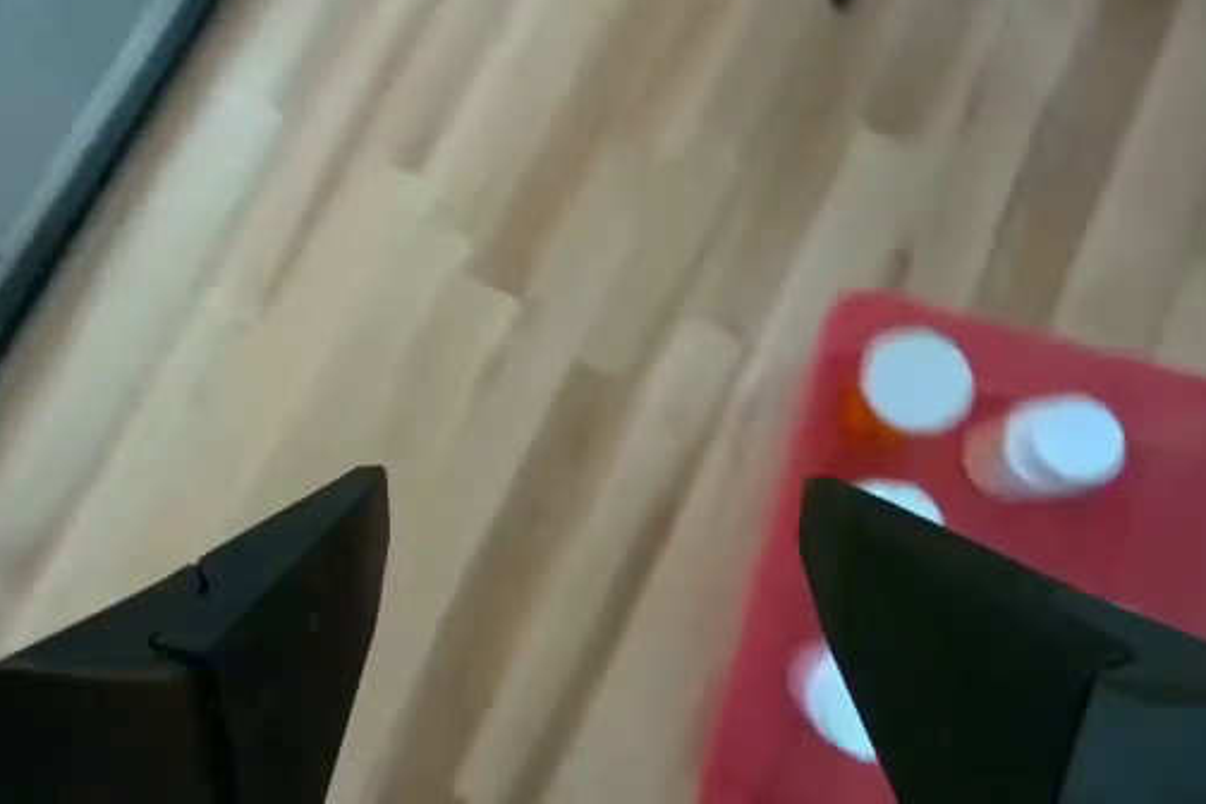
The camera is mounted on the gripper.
**Question:** width check, the small cylindrical pill bottle at 1044,453 vs 2 centimeters: is it wider
True or false?
**Answer:** true

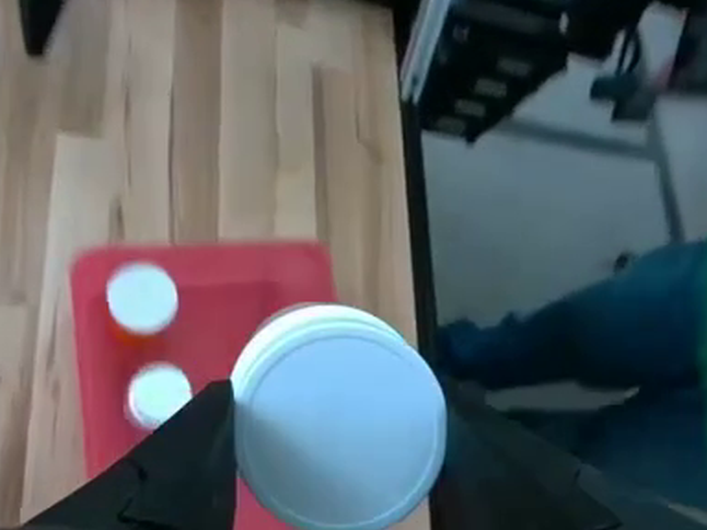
**Question:** width check, the round white cap at 140,289 vs 8 centimeters: is it wider
True or false?
**Answer:** false

